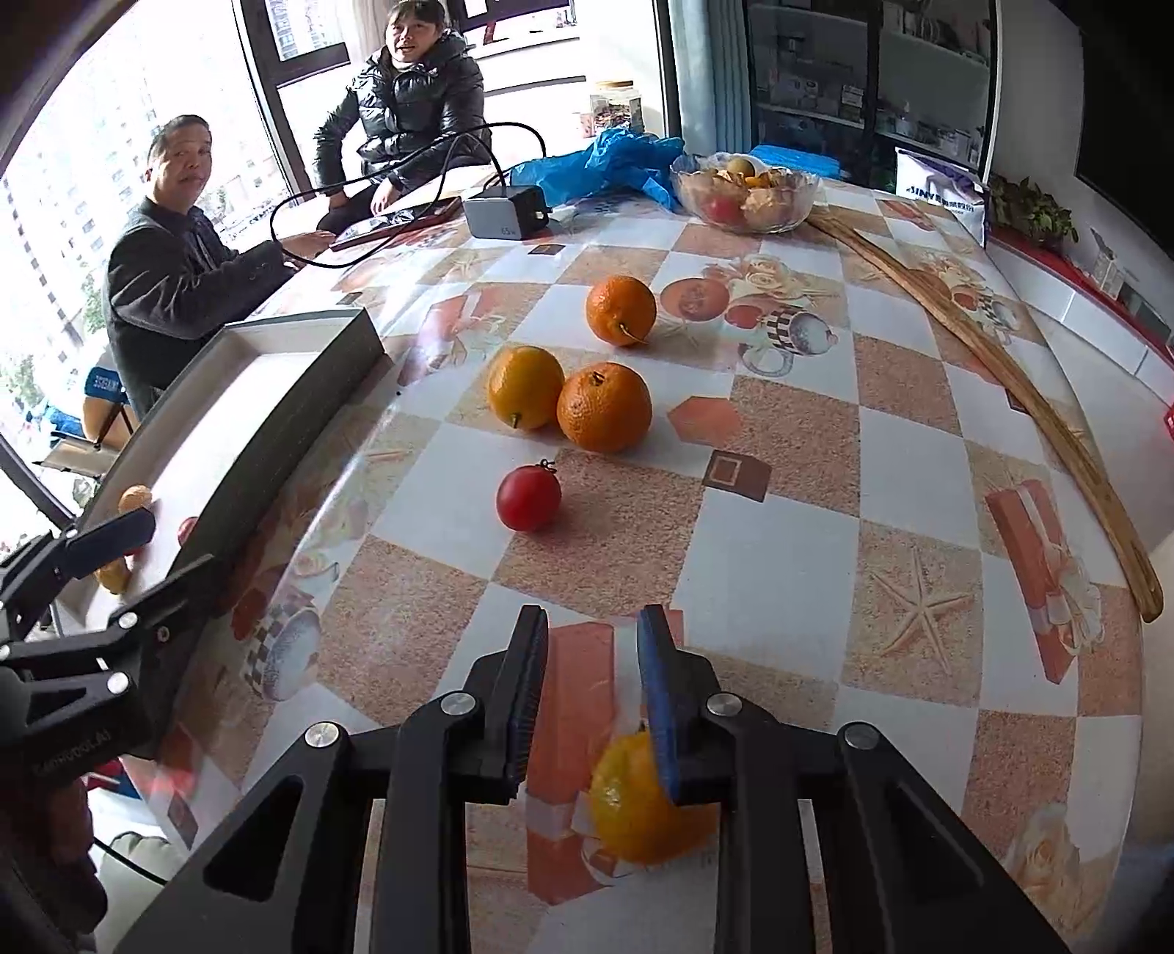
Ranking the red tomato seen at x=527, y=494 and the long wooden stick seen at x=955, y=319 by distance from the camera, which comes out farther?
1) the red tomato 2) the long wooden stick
2) the long wooden stick
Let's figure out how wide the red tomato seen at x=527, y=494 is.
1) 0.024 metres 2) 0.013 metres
1) 0.024 metres
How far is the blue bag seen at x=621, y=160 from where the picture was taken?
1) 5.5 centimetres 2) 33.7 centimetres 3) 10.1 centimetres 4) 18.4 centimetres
2) 33.7 centimetres
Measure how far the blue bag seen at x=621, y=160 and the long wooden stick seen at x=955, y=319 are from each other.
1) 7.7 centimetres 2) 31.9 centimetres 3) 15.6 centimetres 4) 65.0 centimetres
2) 31.9 centimetres
